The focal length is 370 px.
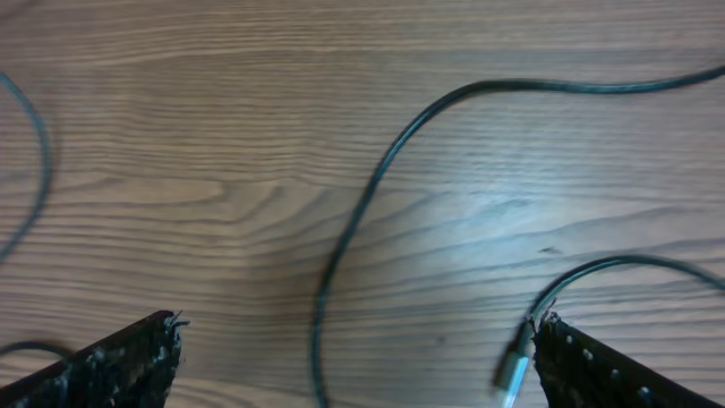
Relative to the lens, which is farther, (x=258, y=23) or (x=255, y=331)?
(x=258, y=23)

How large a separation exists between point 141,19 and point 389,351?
28.4cm

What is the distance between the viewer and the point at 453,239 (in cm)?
21.4

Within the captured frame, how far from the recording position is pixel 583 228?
0.205 meters

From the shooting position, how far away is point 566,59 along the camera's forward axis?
217 millimetres

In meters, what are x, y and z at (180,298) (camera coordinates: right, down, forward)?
(-0.116, 0.060, 0.233)

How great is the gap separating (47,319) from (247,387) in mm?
148

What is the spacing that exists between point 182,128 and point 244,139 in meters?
0.045

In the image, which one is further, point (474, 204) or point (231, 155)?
point (231, 155)

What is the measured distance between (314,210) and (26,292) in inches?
8.20

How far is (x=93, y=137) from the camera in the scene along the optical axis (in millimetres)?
256

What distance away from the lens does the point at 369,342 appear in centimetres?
21.3

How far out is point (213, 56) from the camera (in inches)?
9.85

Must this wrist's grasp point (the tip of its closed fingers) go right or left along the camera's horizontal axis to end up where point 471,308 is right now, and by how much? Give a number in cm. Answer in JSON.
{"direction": "right", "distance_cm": 6.2}

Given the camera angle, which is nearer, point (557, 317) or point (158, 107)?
point (557, 317)

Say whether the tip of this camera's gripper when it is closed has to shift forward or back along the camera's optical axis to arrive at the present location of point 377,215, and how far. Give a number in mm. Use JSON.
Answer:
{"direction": "forward", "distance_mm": 126}

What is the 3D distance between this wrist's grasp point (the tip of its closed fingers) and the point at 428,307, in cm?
12.5

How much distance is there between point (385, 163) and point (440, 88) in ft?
0.187

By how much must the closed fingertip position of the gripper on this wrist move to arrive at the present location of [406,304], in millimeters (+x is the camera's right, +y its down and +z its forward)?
(26, 24, 118)

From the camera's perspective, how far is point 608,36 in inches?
8.50

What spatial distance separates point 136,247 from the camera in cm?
24.1

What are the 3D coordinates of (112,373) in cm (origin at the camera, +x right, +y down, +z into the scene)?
(-4.8, 3.2, 7.0)

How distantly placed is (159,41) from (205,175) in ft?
0.348

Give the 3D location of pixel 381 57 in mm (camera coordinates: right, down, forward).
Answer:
(11, -94, 233)

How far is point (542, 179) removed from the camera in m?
0.211
